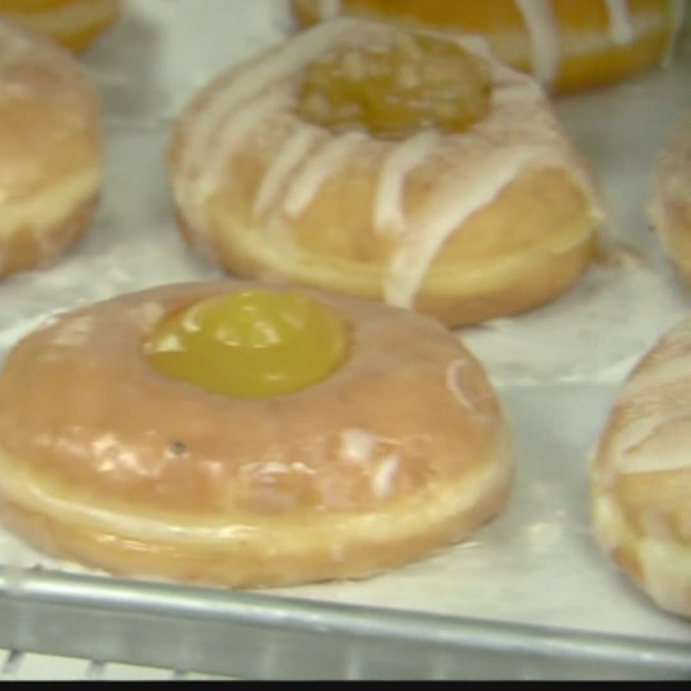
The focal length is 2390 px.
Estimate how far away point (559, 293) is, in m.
0.538
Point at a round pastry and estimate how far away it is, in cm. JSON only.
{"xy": [243, 438], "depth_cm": 44.8}
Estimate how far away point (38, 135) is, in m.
0.547
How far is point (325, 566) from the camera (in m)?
0.446
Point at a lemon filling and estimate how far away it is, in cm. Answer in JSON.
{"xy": [250, 345], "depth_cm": 46.7}
